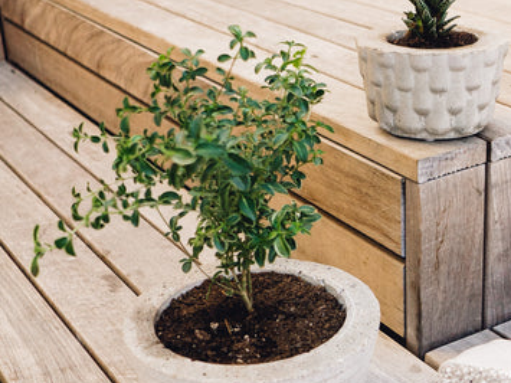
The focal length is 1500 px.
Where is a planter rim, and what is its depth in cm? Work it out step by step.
Pixel: (255, 372)
Endpoints: (131, 346), (379, 311)
Size in the image = sqrt((379 - 131)^2 + (346 - 311)^2) = 250 px
Actual size ≈ 25.9 cm
Depth = focal length * actual size / size in the image = 1500 * 25.9 / 250 = 155.4 cm
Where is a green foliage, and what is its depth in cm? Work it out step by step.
Pixel: (210, 161)
Endpoints: (35, 274), (320, 84)
Size in the image = sqrt((320 - 35)^2 + (274 - 84)^2) = 343 px
Actual size ≈ 35.3 cm
Depth = focal length * actual size / size in the image = 1500 * 35.3 / 343 = 154.4 cm
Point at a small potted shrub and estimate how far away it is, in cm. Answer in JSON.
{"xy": [248, 300], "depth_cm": 160.6}
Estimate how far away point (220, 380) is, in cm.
148.2
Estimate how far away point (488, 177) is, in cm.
175.9
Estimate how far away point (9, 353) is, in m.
1.782
